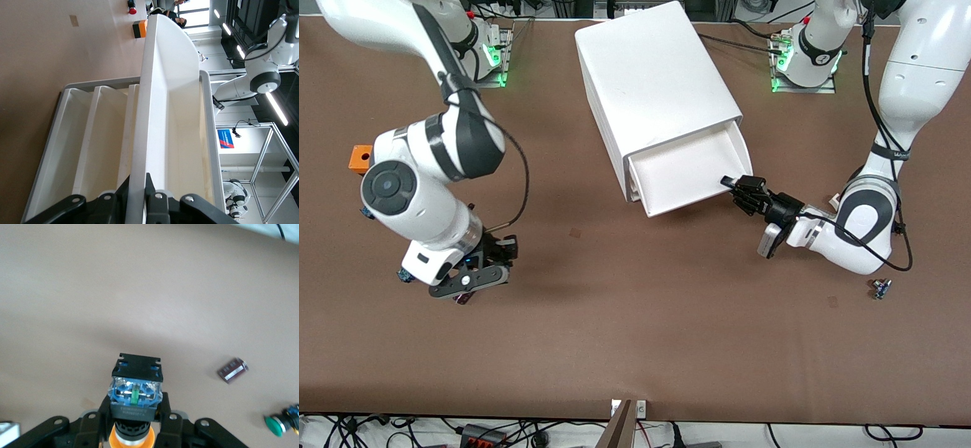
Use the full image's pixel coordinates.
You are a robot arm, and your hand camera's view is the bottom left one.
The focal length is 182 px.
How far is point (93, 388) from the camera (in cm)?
39.5
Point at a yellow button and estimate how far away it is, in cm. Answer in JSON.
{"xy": [136, 384], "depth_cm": 12.7}
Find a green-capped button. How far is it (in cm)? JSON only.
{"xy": [280, 423], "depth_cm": 35.7}
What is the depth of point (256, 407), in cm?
38.2
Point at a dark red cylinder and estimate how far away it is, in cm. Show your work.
Location: (232, 370)
Edge pixels: (220, 377), (244, 361)
Span in pixels = √((244 − 220)² + (377 − 361)²) = 29 px
Physical span ≈ 5.6 cm
Depth = focal length × physical span ÷ span in pixels = 182 × 5.6 ÷ 29 = 35.1 cm
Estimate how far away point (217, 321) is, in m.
0.38
